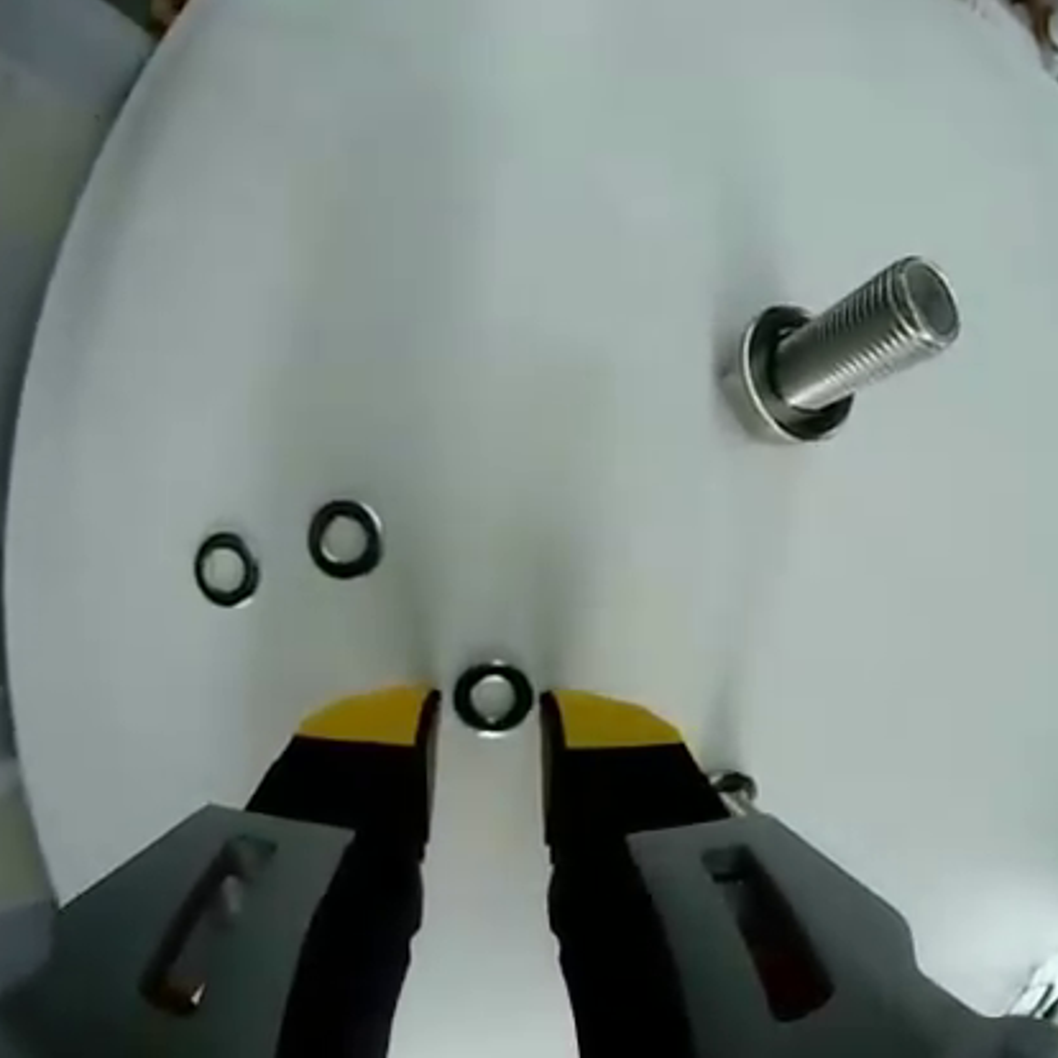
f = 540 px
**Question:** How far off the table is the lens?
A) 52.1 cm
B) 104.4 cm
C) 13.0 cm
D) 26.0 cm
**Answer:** C) 13.0 cm

